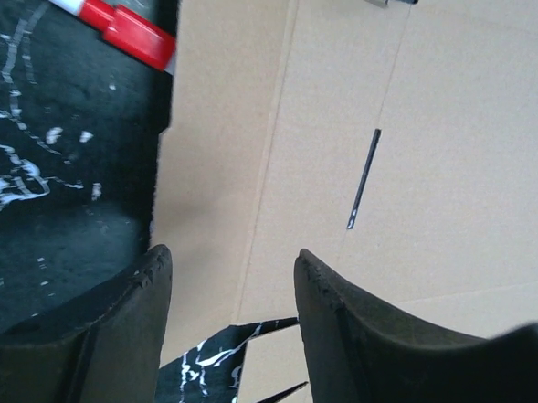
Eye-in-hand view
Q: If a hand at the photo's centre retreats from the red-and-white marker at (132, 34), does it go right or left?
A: Right
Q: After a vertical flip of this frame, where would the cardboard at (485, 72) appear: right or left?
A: Right
